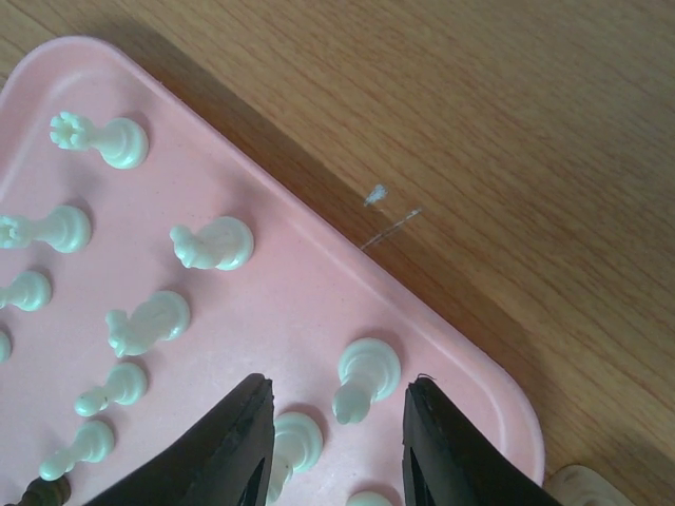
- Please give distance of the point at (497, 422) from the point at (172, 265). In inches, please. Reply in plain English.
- The 3D distance between the point at (497, 422) and the point at (172, 265) comes to 4.7 inches.
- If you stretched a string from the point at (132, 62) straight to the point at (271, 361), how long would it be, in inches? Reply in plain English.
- As the crow flies, the point at (132, 62) to the point at (271, 361) is 4.3 inches.
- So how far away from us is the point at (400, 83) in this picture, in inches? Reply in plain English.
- Looking through the camera, the point at (400, 83) is about 5.0 inches away.
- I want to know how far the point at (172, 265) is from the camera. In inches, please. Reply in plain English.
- The depth at the point at (172, 265) is 5.9 inches.
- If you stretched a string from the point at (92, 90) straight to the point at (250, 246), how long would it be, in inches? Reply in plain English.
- The point at (92, 90) and the point at (250, 246) are 3.4 inches apart.
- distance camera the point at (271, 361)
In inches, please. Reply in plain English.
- In this image, the depth of the point at (271, 361) is roughly 5.6 inches.
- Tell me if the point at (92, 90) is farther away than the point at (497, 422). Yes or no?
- Yes.
